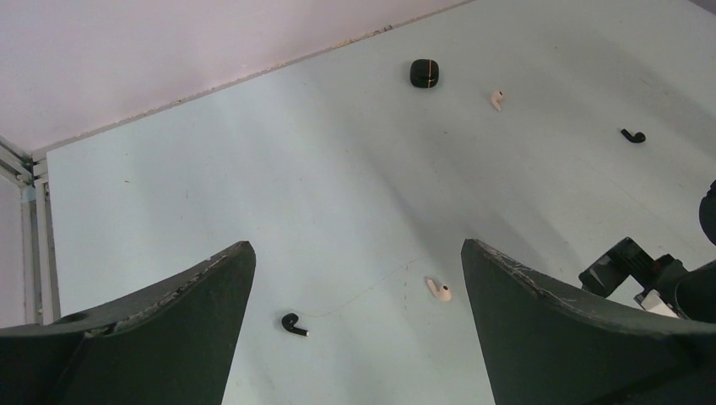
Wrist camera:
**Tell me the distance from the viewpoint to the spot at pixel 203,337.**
10.4 cm

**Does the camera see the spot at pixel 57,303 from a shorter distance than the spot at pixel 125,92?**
yes

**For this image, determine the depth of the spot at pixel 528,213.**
45.3 cm

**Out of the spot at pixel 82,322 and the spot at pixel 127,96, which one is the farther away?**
the spot at pixel 127,96

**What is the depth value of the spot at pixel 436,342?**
37.8 cm

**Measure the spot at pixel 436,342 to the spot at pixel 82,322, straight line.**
35.7 cm

